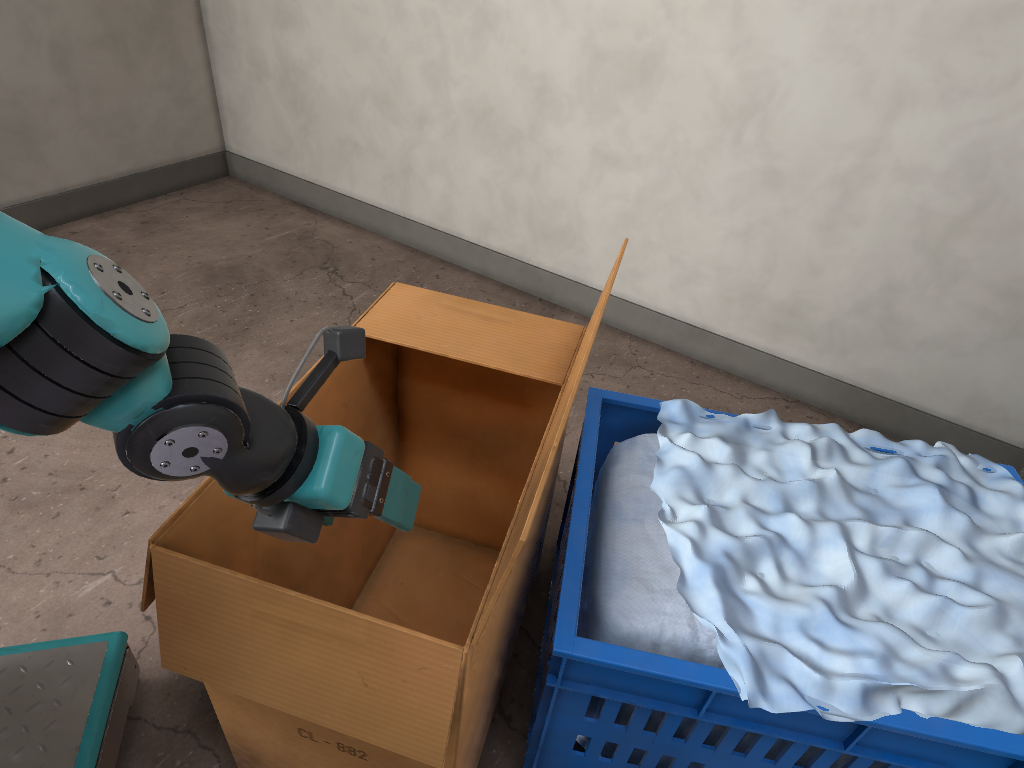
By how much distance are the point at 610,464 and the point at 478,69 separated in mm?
1352

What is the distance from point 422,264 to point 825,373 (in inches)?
51.43

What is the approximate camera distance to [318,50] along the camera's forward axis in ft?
6.83

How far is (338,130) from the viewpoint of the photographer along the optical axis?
7.229 feet

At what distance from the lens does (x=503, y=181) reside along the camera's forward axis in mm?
1946

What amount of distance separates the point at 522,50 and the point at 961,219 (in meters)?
1.15

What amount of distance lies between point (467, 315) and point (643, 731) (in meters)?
0.58

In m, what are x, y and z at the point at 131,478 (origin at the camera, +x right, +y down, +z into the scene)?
(-0.793, 0.197, 1.314)

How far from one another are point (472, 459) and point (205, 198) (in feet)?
6.26

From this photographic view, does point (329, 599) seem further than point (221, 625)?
Yes

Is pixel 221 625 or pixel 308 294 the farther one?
pixel 308 294

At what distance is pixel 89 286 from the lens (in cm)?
28.4

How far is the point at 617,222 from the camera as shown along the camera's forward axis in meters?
1.81

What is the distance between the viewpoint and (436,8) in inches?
70.35

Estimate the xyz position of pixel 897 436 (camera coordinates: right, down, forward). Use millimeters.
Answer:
(1018, 139, 1665)

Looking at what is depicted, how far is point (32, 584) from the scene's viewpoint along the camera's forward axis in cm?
110.6

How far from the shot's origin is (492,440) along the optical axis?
108.3cm

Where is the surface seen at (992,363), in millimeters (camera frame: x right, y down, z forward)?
(1124, -48, 1475)

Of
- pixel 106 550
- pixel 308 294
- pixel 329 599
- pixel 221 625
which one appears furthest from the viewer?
pixel 308 294

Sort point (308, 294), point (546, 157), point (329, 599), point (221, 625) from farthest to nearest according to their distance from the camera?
point (308, 294) > point (546, 157) > point (329, 599) > point (221, 625)

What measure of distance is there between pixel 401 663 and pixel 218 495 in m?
0.26

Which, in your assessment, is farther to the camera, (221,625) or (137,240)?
(137,240)

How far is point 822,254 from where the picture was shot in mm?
1557
